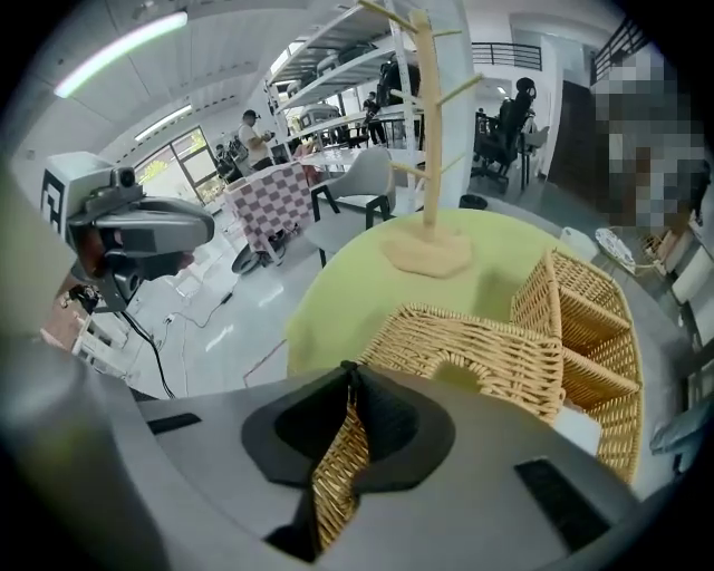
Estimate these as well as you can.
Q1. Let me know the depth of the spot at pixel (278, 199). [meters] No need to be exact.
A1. ~1.23 meters

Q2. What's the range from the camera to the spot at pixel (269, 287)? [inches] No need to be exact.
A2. ~55 inches

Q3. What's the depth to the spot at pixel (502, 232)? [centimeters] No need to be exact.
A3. ~28 centimeters

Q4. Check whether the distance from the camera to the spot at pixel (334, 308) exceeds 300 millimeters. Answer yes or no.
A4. no

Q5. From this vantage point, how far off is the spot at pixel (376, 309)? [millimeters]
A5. ~221 millimeters

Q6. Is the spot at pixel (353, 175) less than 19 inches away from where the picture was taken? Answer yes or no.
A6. no

